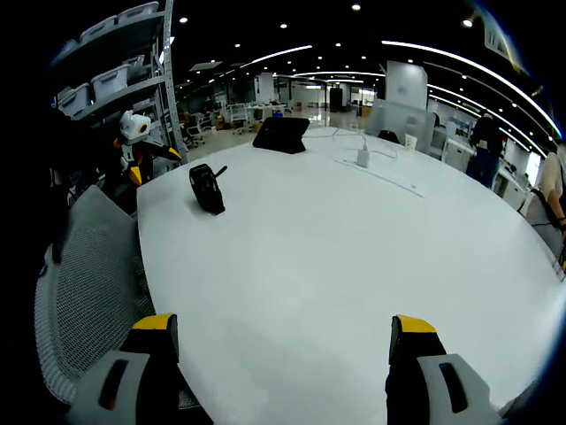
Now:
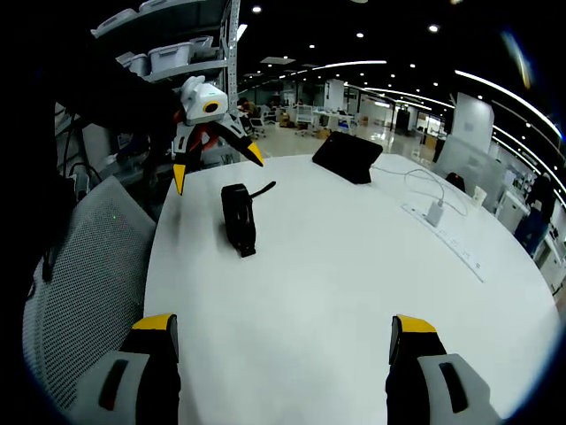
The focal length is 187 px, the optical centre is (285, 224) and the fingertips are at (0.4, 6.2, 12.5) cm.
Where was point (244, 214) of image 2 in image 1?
[211, 183]
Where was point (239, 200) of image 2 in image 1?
[206, 173]
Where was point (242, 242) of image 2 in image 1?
[213, 204]
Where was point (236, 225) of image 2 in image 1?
[206, 193]
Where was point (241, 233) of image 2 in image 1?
[211, 199]
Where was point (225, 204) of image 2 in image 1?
[195, 178]
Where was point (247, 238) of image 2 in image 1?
[216, 201]
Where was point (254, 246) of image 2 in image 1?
[222, 204]
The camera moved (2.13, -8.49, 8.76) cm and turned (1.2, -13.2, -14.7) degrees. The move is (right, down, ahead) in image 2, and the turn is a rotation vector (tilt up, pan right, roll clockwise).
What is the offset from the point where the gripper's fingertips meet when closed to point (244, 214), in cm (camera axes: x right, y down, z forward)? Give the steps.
Match in image 1: (211, 183)
Lens distortion: too large to triangulate
Estimated depth ≈ 28.1 cm
Right of the camera = (x - centre x) · depth / focal length = (244 - 285) · 28.1 / 187 = -6.2 cm
Down from the camera = (y - centre y) · depth / focal length = (214 - 224) · 28.1 / 187 = -1.5 cm
Offset = (right, down, depth) - fingertips = (-6.2, -1.5, 28.1) - (0.4, 6.2, 12.5) = (-6.6, -7.7, 15.6) cm
Between the fingers? no
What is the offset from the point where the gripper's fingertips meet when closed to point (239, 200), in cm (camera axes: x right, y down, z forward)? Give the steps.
Match in image 1: (206, 173)
Lens distortion: too large to triangulate
Estimated depth ≈ 27.6 cm
Right of the camera ≈ -7.0 cm
Down from the camera ≈ -3.7 cm
Offset = (right, down, depth) - fingertips = (-7.0, -3.7, 27.6) - (0.4, 6.2, 12.5) = (-7.4, -9.9, 15.1) cm
Between the fingers? no
